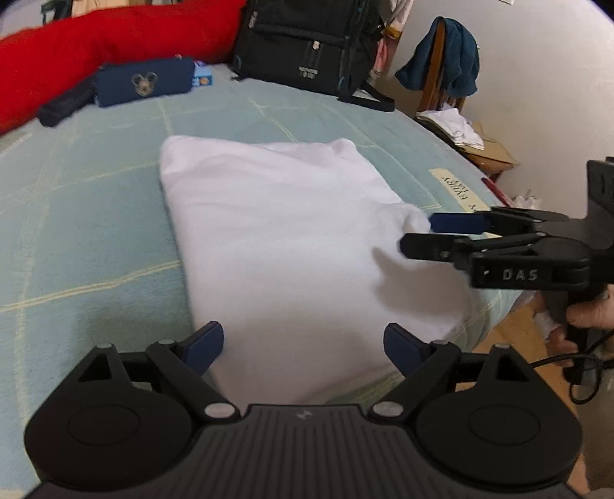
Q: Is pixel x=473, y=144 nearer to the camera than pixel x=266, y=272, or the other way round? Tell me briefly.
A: Depth-wise, of pixel x=266, y=272 and pixel x=473, y=144, the nearer is pixel x=266, y=272.
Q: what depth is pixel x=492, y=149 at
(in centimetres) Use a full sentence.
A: In this image, the depth of pixel x=492, y=149 is roughly 104.9 centimetres.
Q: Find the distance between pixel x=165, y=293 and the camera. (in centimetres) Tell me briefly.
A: Along the camera's viewing axis, pixel x=165, y=293 is 18.4 centimetres out.
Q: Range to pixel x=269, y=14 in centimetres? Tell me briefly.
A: The camera's distance to pixel x=269, y=14 comes out to 48.0 centimetres.
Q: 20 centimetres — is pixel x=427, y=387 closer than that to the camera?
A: yes
